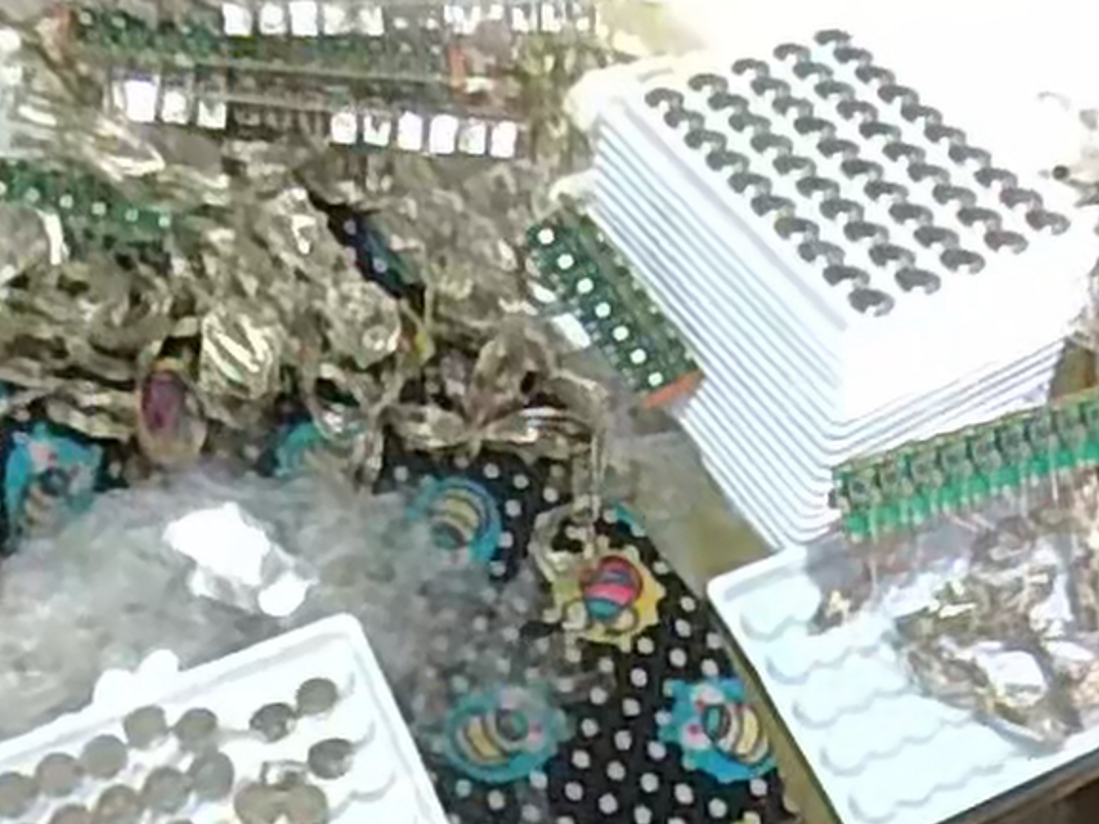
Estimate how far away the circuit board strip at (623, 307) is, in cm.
44.7
